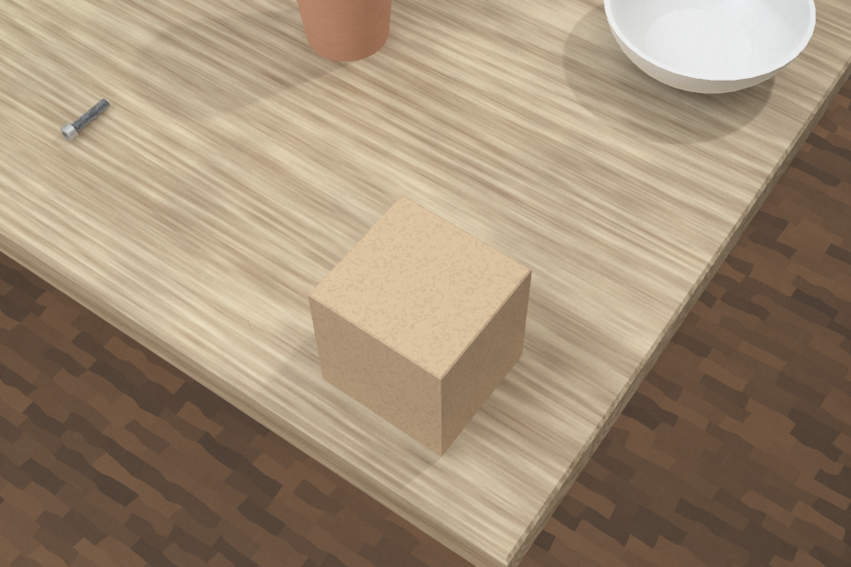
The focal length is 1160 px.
the bowl at pixel column 711, row 39 ↔ the bolt at pixel column 83, row 120 distance (meters)	0.37
depth at point column 738, row 19 (meters)	0.69
camera-to-point column 532, row 299 distance (meters)	0.59
larger camera distance point column 507, row 303 or the bolt at pixel column 83, row 120	bolt at pixel column 83, row 120
front-most of the box at pixel column 420, row 322, the bowl at pixel column 711, row 39	box
point-to-point distance the box at pixel column 420, row 322–point column 507, row 303 (meters)	0.04
point column 491, row 377 range from camera (meters)	0.55
